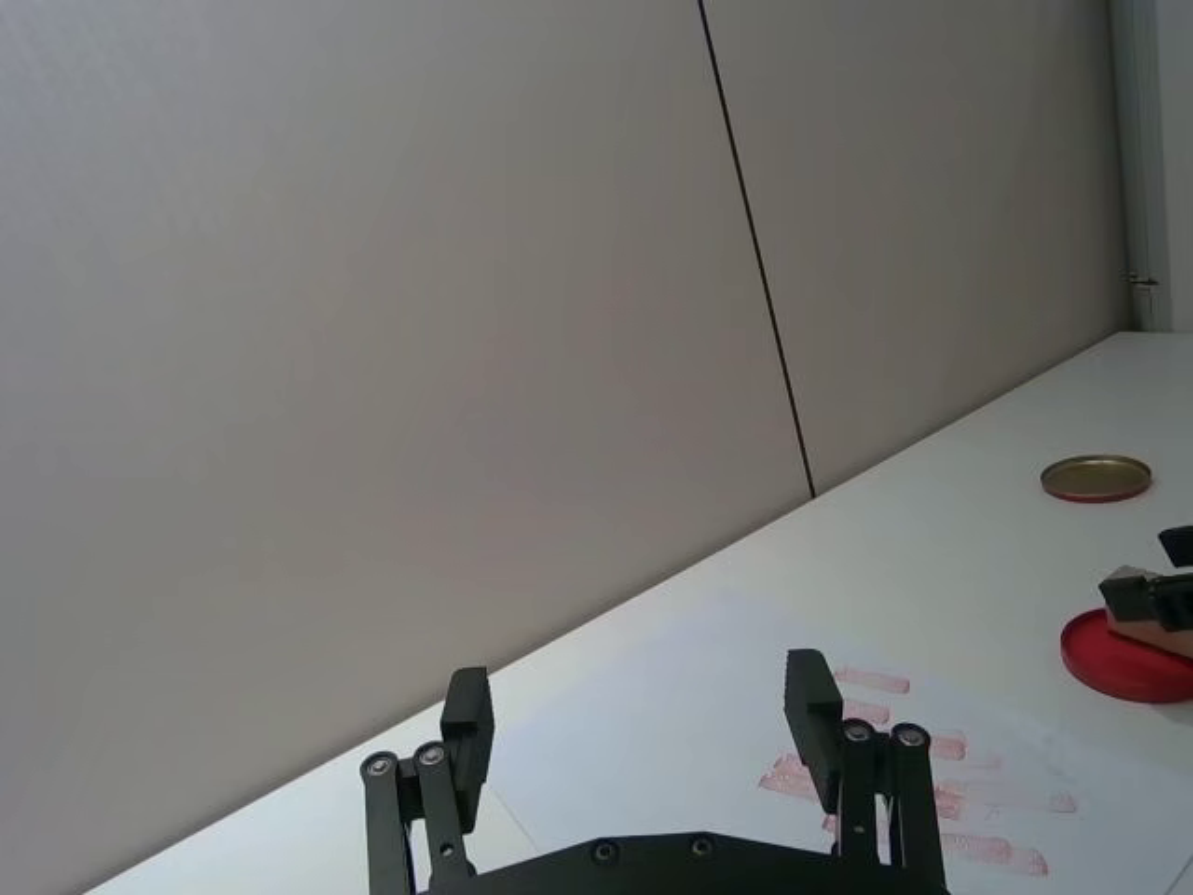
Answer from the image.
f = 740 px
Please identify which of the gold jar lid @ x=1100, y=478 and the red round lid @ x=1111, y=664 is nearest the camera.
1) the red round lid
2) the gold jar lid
1) the red round lid
